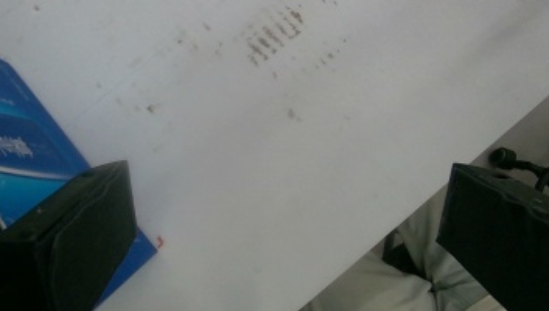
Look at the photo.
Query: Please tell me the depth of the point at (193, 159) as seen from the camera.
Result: That's 33.7 centimetres.
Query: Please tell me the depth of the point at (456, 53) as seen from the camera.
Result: That's 37.5 centimetres.
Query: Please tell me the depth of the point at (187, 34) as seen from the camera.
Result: That's 34.3 centimetres.
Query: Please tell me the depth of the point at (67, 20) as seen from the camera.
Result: That's 33.1 centimetres.
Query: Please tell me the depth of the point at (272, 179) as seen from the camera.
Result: That's 34.5 centimetres.
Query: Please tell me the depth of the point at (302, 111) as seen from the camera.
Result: That's 35.3 centimetres.
